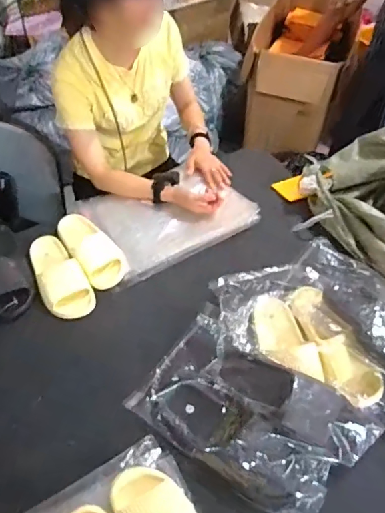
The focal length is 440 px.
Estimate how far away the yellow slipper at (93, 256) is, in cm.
104.2
